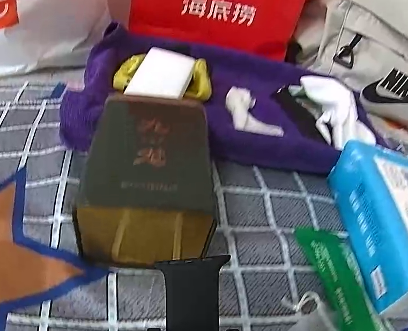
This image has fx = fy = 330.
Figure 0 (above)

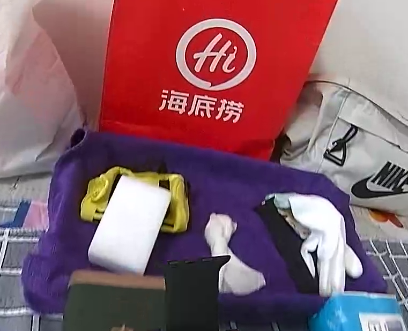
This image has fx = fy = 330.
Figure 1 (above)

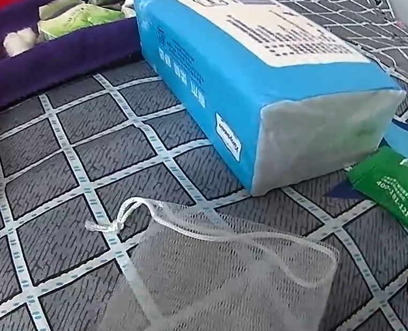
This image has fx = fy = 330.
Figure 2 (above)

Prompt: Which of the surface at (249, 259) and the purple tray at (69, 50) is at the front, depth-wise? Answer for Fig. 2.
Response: surface at (249, 259)

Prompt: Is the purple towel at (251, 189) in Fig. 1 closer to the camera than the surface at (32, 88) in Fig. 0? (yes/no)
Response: no

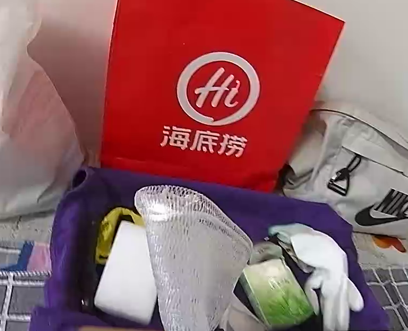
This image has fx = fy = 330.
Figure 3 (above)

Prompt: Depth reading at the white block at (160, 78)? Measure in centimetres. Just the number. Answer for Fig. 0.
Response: 31.3

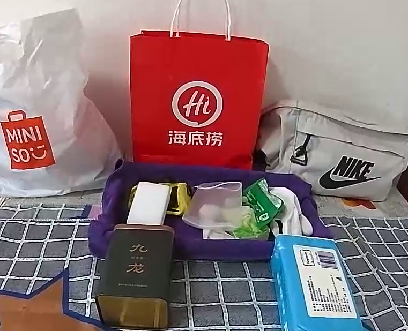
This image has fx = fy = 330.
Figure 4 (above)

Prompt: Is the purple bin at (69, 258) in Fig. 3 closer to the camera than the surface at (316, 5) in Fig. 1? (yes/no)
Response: yes

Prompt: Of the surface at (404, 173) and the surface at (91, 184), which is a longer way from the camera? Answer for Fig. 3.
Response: surface at (404, 173)

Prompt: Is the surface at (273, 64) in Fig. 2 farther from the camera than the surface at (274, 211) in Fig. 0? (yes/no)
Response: no

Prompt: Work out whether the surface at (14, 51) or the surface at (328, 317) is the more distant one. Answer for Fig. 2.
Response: surface at (14, 51)

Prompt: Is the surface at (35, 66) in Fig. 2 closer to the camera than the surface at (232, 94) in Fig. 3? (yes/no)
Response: yes

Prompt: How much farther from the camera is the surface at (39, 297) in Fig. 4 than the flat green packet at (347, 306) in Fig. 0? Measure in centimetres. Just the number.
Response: 14.6

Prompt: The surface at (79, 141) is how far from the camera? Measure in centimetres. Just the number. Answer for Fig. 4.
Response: 49.4

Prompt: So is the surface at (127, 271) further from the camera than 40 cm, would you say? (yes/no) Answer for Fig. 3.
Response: no

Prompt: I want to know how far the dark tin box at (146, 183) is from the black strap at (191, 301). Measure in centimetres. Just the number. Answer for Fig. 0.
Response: 8.2

